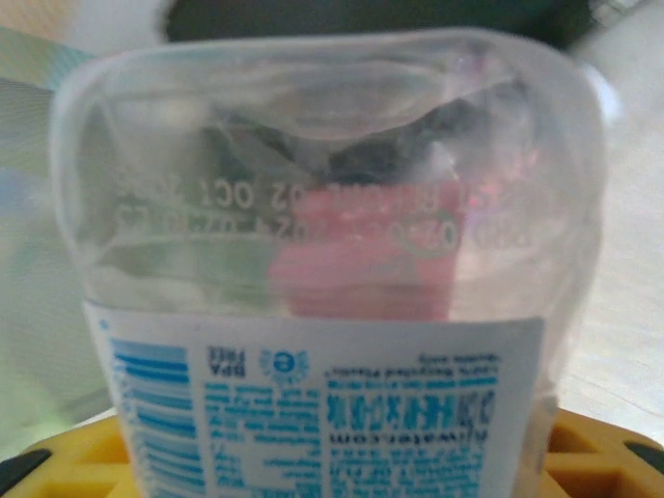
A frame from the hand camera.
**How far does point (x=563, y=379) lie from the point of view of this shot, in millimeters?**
I'd say 234 millimeters.

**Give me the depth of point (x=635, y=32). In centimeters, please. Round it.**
Somewhere near 20 centimeters.

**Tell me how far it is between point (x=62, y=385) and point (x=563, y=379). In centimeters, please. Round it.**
It comes to 27 centimeters.

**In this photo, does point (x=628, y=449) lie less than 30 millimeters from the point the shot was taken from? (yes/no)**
no

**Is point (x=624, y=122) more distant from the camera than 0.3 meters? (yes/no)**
no

